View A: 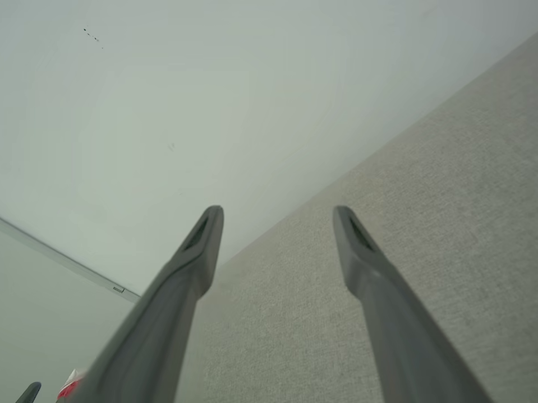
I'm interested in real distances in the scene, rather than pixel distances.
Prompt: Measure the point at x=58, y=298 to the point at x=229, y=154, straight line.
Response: 0.775 metres

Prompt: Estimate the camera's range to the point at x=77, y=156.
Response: 0.719 metres

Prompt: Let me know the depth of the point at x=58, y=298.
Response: 0.886 metres

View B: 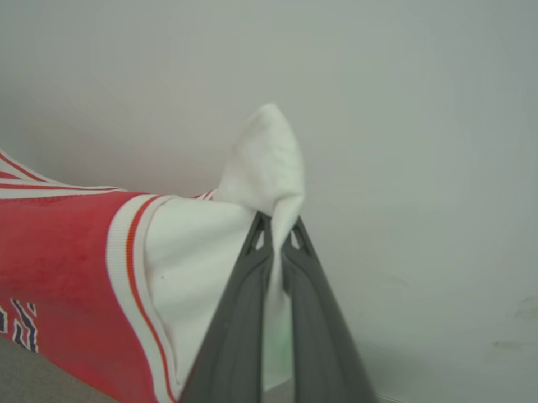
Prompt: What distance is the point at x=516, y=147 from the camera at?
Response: 0.232 metres

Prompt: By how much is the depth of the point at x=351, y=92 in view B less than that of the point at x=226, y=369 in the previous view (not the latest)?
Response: 0.103 metres

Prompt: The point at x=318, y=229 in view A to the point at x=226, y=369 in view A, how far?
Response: 0.211 metres

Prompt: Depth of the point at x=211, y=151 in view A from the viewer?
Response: 0.646 metres

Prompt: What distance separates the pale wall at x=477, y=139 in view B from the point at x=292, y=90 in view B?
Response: 0.171 metres

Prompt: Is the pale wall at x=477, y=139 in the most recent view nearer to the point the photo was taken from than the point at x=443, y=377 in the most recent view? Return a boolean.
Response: True

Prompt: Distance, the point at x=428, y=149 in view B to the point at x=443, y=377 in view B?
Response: 0.457 metres

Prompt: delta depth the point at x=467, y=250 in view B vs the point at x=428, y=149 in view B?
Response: 0.059 metres

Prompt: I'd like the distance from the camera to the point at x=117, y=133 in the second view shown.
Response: 0.288 metres

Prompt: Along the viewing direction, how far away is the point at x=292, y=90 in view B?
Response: 0.236 metres

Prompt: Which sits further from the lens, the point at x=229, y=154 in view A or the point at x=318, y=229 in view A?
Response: The point at x=229, y=154 in view A

